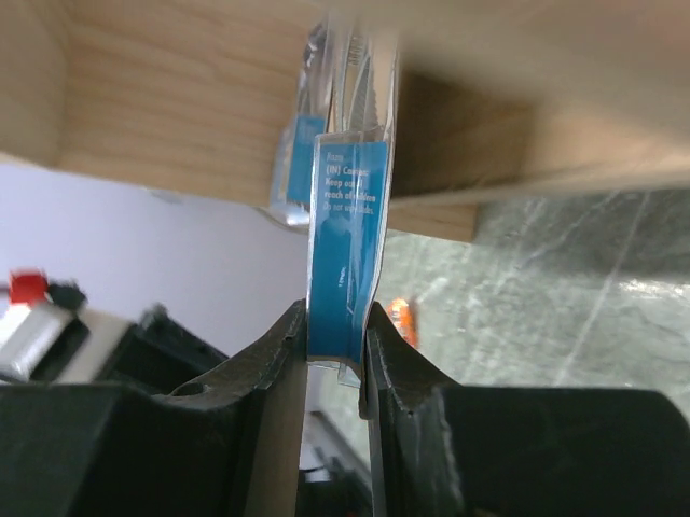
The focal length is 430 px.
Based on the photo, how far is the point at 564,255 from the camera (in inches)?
14.21

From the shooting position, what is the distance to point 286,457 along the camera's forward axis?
90mm

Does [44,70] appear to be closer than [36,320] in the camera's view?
No

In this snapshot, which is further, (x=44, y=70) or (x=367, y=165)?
(x=44, y=70)

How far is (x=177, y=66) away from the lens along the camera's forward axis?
36.9 centimetres

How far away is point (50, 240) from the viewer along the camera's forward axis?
798 millimetres

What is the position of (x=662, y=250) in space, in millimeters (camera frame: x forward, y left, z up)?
(284, -210, 4)

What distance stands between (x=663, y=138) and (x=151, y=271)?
91.7 centimetres

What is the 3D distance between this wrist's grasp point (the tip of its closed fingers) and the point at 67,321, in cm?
19.5

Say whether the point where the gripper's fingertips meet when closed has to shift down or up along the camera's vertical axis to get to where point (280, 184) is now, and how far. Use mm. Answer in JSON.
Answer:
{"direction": "up", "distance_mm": 77}

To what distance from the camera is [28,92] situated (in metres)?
0.286

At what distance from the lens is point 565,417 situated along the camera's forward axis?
32 millimetres

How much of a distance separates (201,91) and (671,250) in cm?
39.0

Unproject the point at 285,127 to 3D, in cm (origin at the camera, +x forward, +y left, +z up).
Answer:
(40.7, 6.5, 12.4)

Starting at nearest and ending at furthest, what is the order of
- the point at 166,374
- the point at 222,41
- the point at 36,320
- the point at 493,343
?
the point at 36,320, the point at 166,374, the point at 222,41, the point at 493,343

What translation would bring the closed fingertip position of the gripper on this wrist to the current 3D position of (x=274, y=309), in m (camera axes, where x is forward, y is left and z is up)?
(0.805, 0.172, -0.101)

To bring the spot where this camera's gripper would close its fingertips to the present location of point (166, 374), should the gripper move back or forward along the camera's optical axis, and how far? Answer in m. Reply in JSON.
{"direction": "forward", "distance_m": 0.146}

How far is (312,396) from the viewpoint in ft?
3.308

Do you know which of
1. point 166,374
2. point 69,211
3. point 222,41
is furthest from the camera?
point 69,211

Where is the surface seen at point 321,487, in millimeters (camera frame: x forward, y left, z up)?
(688, 51, -378)

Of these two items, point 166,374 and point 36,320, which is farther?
point 166,374

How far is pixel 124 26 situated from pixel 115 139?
0.309 ft

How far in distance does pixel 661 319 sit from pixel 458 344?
0.762 ft

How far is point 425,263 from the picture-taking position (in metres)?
0.583

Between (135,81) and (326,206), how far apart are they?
0.329 meters

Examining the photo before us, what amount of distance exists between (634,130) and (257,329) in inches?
36.15

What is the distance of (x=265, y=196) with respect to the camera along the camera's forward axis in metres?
0.406
